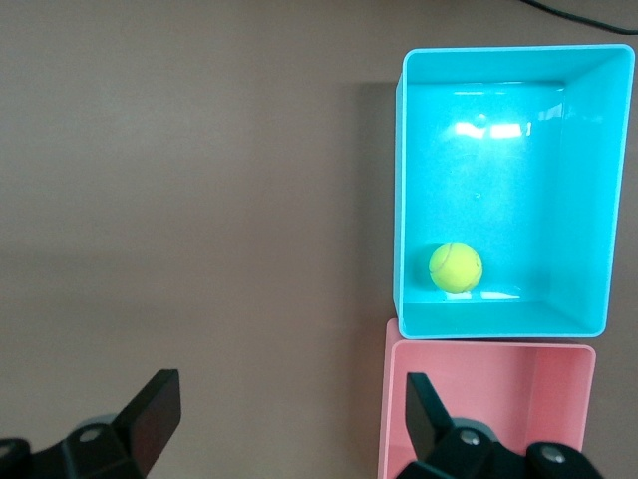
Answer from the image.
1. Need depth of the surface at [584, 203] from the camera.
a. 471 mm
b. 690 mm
a
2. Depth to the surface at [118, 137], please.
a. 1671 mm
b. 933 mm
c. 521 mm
c
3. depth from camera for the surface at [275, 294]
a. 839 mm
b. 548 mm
b
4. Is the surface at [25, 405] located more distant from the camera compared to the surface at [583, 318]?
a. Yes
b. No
a
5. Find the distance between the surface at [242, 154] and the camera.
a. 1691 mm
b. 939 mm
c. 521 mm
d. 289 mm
c
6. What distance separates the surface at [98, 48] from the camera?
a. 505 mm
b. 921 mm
a
